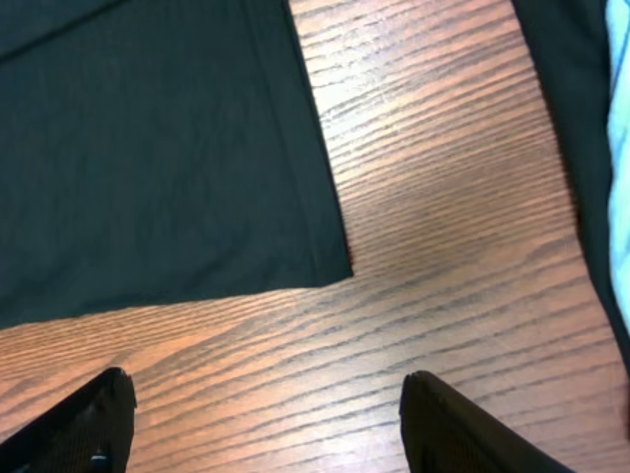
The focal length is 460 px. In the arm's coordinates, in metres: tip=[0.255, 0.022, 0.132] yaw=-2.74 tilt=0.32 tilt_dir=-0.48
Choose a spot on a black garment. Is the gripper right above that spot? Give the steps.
Black garment: pixel (557, 0)
Going straight down, the gripper lands at: (325, 247)
Gap right in the image ≈ 0.092 m
Gap up in the image ≈ 0.110 m
Image right, in the arm's axes = (cos(yaw), sin(yaw)) = (cos(-2.74), sin(-2.74)) = (-0.920, -0.391)
Image up, in the arm's axes = (-sin(yaw), cos(yaw)) = (0.391, -0.920)
Move = gap right * image right + gap up * image up = 0.092 * (-0.920, -0.391) + 0.110 * (0.391, -0.920) = (-0.042, -0.137) m
Target = tip + move = (0.255, 0.022) + (-0.042, -0.137) = (0.213, -0.115) m
Distance to move = sqrt((-0.042)^2 + (-0.137)^2) = 0.143 m
Lined up (within 0.02 m)? 0.143 >= 0.02, so no
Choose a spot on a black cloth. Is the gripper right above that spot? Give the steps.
Black cloth: pixel (74, 167)
Going straight down, the gripper lands at: (325, 247)
Gap right in the image ≈ -0.142 m
Gap up in the image ≈ 0.036 m
Image right, in the arm's axes = (cos(yaw), sin(yaw)) = (cos(-2.74), sin(-2.74)) = (-0.920, -0.391)
Image up, in the arm's axes = (-sin(yaw), cos(yaw)) = (0.391, -0.920)
Move = gap right * image right + gap up * image up = -0.142 * (-0.920, -0.391) + 0.036 * (0.391, -0.920) = (0.145, 0.022) m
Target = tip + move = (0.255, 0.022) + (0.145, 0.022) = (0.400, 0.044) m
Distance to move = sqrt(0.145^2 + 0.022^2) = 0.147 m
Lined up (within 0.02 m)? 0.147 >= 0.02, so no
